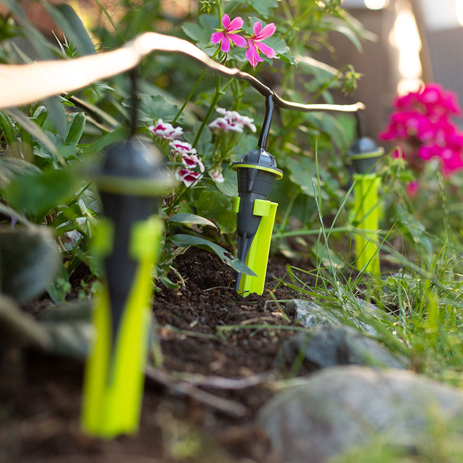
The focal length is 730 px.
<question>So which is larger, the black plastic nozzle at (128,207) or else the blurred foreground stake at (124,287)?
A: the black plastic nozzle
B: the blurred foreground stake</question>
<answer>B</answer>
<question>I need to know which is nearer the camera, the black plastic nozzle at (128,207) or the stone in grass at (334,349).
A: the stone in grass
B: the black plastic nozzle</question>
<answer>B</answer>
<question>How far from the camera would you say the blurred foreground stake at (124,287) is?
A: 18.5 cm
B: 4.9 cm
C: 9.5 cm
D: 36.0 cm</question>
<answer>D</answer>
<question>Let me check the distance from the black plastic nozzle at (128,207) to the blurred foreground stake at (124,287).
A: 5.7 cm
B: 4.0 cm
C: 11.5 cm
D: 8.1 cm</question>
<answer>B</answer>
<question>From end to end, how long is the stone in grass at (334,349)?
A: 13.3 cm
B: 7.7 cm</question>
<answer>B</answer>
